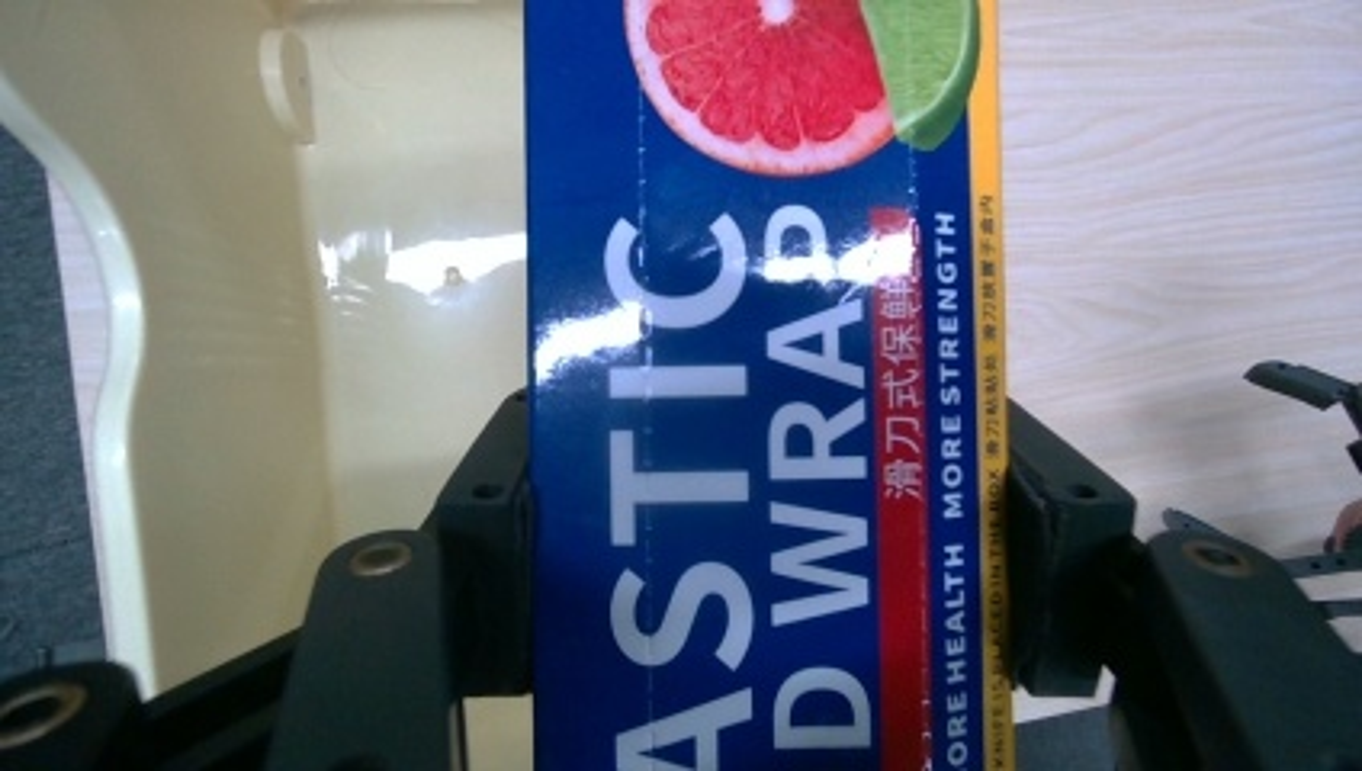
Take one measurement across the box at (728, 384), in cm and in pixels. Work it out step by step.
True size: about 5.3 cm
Opposite edges: (534, 387), (999, 380)
Apparent size = sqrt((999 - 534)^2 + (387 - 380)^2) = 465 px
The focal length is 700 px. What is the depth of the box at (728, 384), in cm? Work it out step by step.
Depth = focal length * true size / apparent size = 700 * 5.3 / 465 = 8.0 cm
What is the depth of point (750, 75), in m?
0.08
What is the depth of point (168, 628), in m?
0.21
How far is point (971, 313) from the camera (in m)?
0.08
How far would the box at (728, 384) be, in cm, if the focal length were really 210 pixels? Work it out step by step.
Depth = focal length * true size / apparent size = 210 * 5.3 / 465 = 2.4 cm
